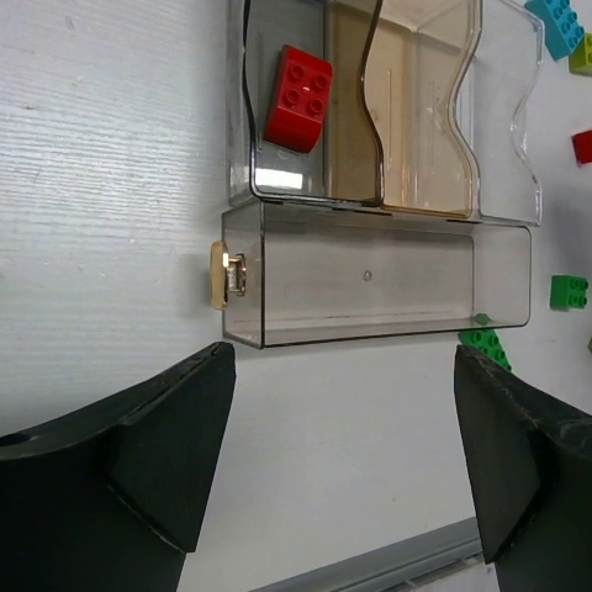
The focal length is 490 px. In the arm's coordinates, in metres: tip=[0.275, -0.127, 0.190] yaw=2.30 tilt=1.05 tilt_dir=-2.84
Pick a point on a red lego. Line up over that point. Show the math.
Red lego: pixel (296, 117)
Going straight down, the gripper lands at: (184, 333)
Gap right in the picture ≈ 0.058 m
Gap up in the picture ≈ 0.135 m
Picture right, in the arm's axes = (cos(yaw), sin(yaw)) = (cos(2.30), sin(2.30)) = (-0.666, 0.746)
Picture up, in the arm's axes = (-sin(yaw), cos(yaw)) = (-0.746, -0.666)
Move = gap right · picture right + gap up · picture up = 0.058 · (-0.666, 0.746) + 0.135 · (-0.746, -0.666) = (-0.139, -0.047) m
Target = tip + move = (0.275, -0.127) + (-0.139, -0.047) = (0.136, -0.174) m
Distance to move = √((-0.139)² + (-0.047)²) = 0.147 m
Lined up to begin with (within 0.02 m)? 0.147 ≥ 0.02, so no
